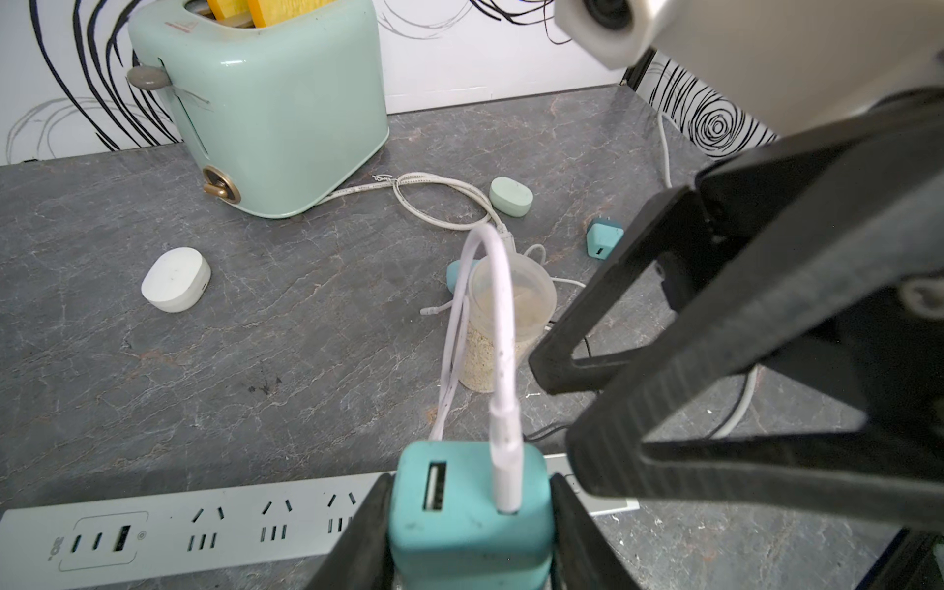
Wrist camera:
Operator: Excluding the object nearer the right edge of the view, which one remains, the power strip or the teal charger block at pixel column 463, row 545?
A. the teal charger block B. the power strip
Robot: B
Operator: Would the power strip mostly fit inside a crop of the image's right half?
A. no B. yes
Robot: A
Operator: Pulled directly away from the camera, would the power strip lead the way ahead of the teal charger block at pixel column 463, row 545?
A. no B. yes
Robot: B
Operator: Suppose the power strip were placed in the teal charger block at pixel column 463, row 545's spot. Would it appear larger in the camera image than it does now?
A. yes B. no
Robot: A
